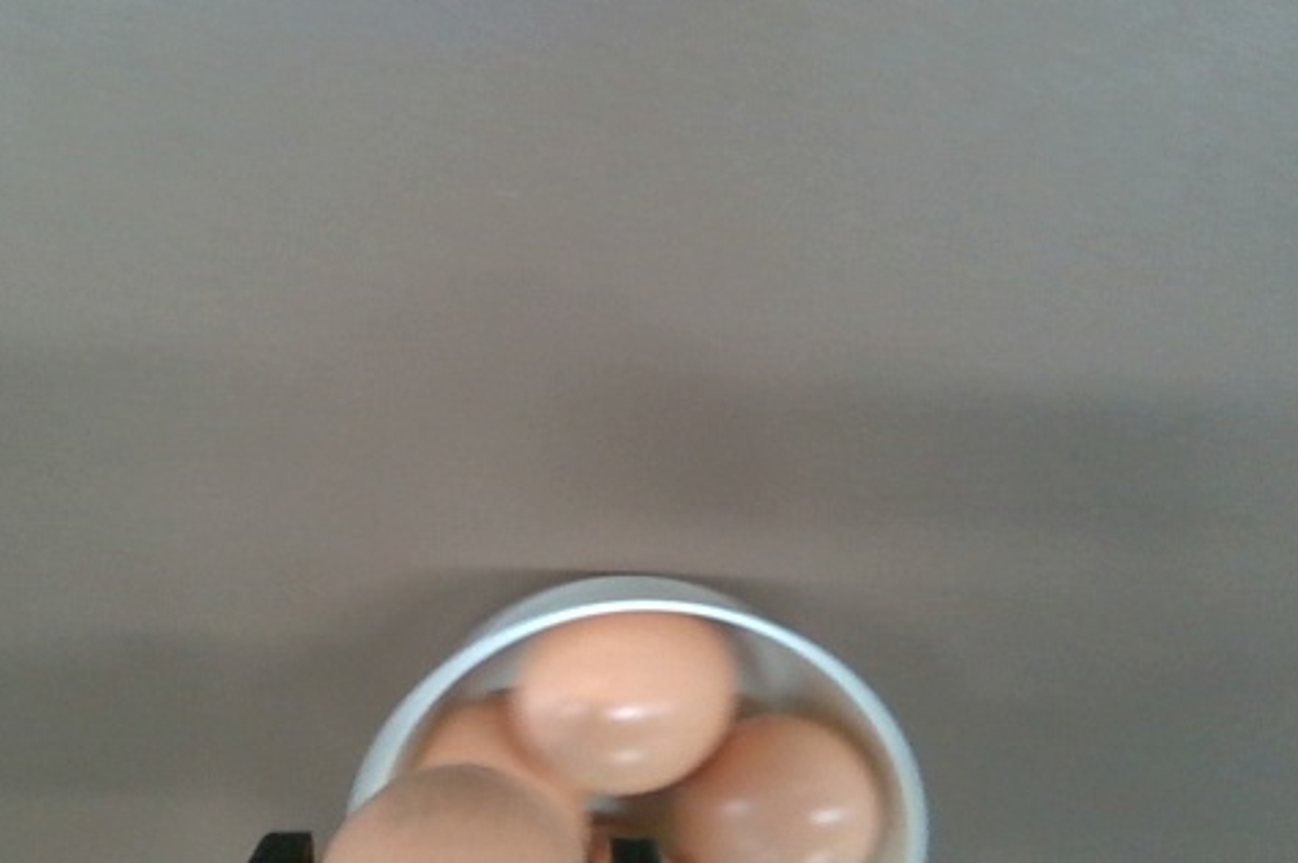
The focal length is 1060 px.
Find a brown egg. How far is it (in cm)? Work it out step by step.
Position in the image: (621, 703)
Opposite edges: (512, 703), (730, 703)
Span in the image = 730 - 512 = 218 px
True span: about 4.7 cm
Distance from the camera = focal length * true span / span in the image = 1060 * 4.7 / 218 = 22.9 cm
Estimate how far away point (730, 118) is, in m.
0.219
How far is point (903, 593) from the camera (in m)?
0.250
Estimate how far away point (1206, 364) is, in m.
0.233
